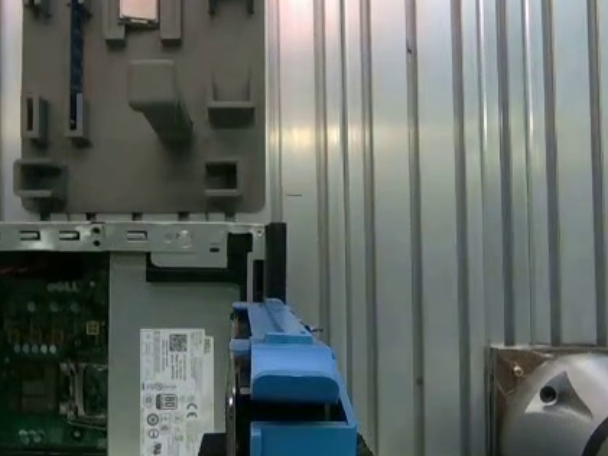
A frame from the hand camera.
Question: Tell me the distance from the viewpoint to the spot at pixel (x=396, y=221). In mm, please. Use a full sentence.
Answer: The camera sees the spot at pixel (x=396, y=221) at a depth of 505 mm.

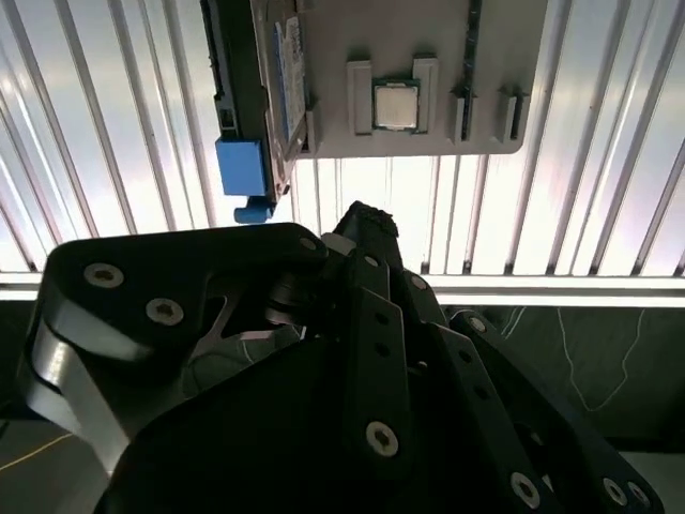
Question: Tell me the distance from the viewpoint to the spot at pixel (x=73, y=167). In mm, please. Use a full sentence.
Answer: The camera sees the spot at pixel (x=73, y=167) at a depth of 375 mm.

